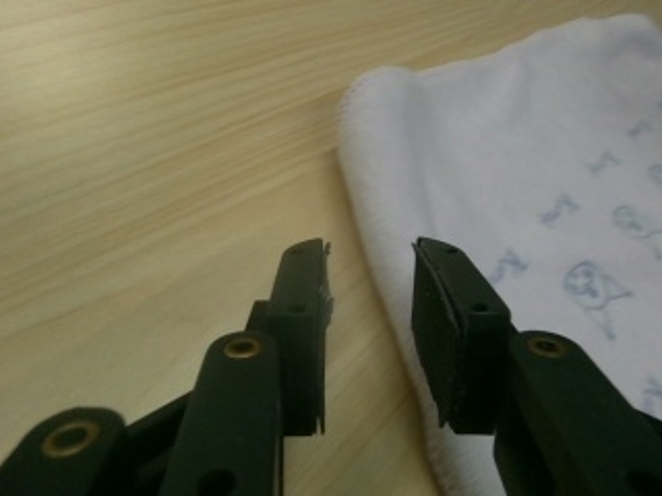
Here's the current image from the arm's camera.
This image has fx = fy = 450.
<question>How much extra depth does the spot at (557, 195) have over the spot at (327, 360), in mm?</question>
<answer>70 mm behind.</answer>
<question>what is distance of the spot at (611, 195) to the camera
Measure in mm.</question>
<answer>Somewhere near 209 mm.</answer>
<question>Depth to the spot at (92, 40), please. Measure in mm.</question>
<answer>Around 165 mm.</answer>
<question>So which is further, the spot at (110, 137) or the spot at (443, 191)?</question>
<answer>Probably the spot at (443, 191).</answer>
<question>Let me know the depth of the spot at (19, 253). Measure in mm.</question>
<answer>Looks like 116 mm.</answer>
